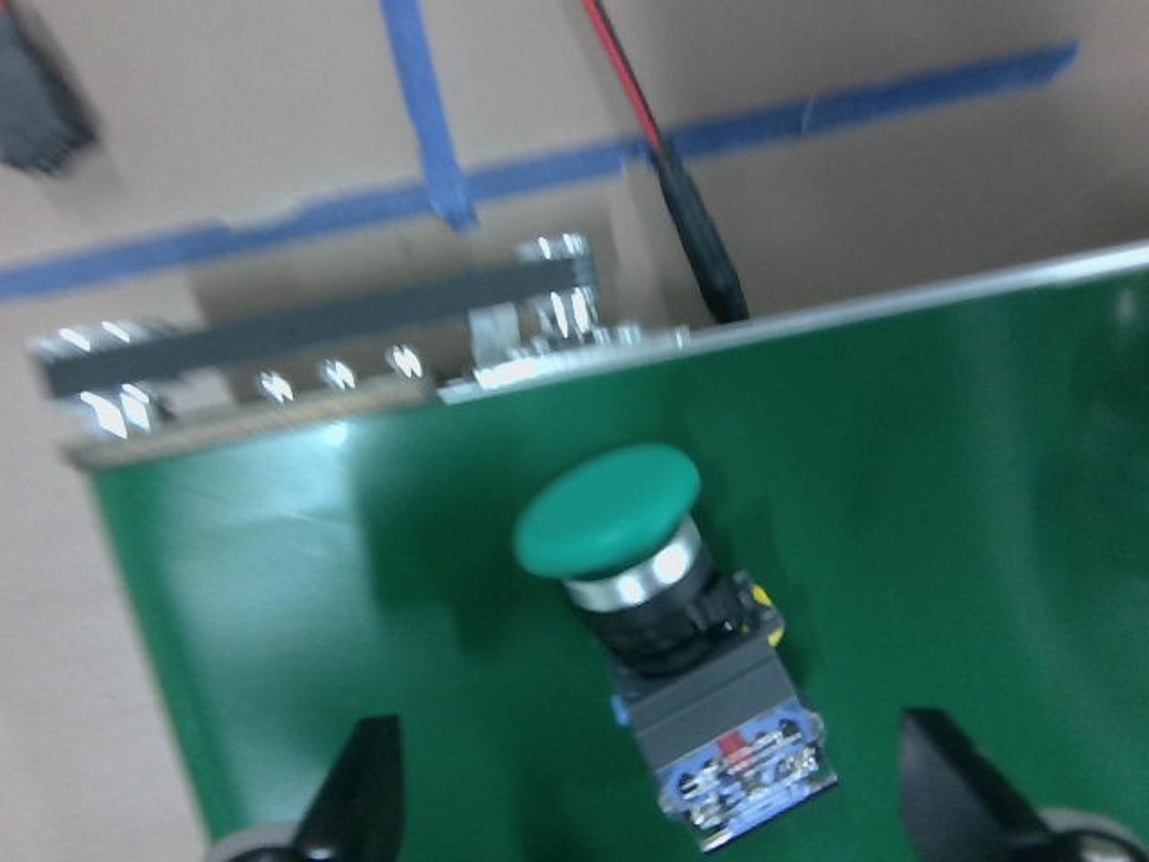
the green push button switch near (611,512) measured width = 2.4 centimetres
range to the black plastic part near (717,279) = 24.1 centimetres
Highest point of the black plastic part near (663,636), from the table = 8.4 centimetres
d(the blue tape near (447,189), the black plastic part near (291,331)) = 7.7 centimetres
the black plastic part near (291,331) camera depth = 18.2 centimetres
